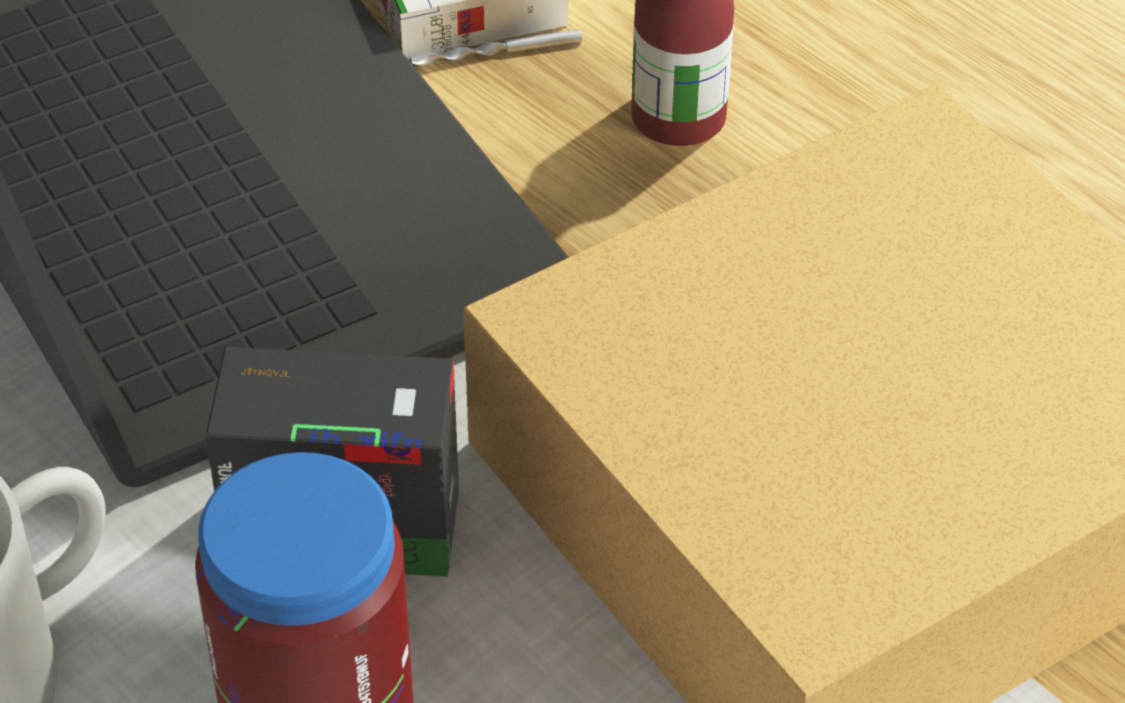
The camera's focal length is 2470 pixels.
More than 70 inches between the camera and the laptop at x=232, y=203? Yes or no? No.
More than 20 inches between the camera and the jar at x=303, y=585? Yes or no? Yes.
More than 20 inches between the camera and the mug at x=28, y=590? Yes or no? Yes.
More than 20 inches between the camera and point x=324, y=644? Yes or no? Yes.
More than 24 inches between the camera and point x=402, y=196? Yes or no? Yes.
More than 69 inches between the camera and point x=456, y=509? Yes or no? No.
